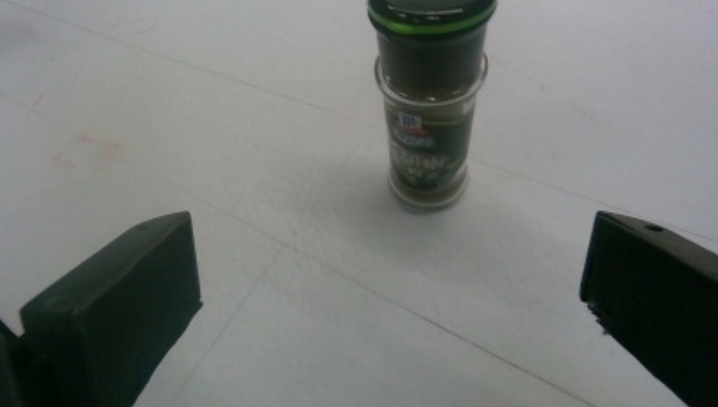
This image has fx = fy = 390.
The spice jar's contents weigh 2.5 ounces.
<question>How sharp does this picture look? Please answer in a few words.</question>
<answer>Slightly blurry and grainy</answer>
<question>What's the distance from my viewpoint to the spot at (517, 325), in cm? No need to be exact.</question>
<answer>About 17 cm</answer>
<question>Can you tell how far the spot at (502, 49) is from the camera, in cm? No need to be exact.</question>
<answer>About 27 cm</answer>
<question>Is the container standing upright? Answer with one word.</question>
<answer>Yes</answer>
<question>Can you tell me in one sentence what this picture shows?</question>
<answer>A small spice jar with a dark lid stands on a white surface, with two dark gripper fingers reaching in from the left and right edges.</answer>
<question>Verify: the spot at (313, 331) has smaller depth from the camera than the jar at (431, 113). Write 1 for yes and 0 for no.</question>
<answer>0</answer>
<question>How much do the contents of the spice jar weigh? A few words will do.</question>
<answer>2.5 ounces</answer>
